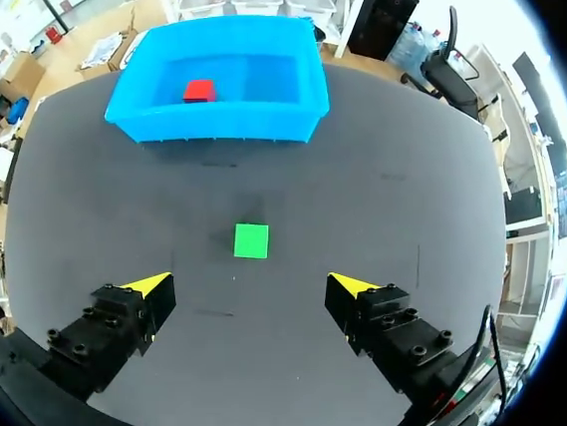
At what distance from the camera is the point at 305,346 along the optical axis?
7.81 inches

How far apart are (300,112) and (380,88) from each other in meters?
0.202

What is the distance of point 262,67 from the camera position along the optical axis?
0.241 meters

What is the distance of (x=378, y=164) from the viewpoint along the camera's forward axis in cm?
24.0

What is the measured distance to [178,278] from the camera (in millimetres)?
193

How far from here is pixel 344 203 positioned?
0.743ft

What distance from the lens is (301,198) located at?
22.1 centimetres

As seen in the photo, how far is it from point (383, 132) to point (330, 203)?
0.132m

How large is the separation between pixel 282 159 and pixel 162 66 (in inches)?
9.48

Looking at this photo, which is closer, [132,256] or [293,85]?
[132,256]

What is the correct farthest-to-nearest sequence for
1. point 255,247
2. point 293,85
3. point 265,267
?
point 293,85 > point 265,267 > point 255,247

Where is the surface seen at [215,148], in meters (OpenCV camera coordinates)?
(-0.074, -0.072, 0.218)

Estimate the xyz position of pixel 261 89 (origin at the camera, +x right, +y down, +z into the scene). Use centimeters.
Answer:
(-2.4, -15.7, 23.5)

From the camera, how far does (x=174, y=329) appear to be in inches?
7.25

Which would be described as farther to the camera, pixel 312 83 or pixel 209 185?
pixel 209 185

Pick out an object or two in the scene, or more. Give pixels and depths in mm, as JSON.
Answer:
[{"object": "red cube", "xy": [199, 90], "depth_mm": 194}, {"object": "green cube", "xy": [251, 240], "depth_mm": 181}, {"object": "blue box", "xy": [218, 126], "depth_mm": 191}, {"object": "tabletop", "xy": [401, 219], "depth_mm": 233}]

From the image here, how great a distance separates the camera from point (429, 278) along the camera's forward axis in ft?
0.746

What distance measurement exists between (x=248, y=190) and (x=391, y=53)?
173.8 cm
